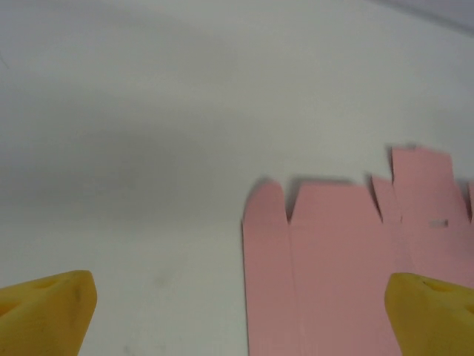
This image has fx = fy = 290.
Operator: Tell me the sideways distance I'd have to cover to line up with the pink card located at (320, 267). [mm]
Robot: Right by 70 mm.
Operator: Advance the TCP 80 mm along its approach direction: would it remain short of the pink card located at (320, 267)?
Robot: Yes.
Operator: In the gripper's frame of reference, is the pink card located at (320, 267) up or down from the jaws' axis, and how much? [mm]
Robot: Down by 107 mm.
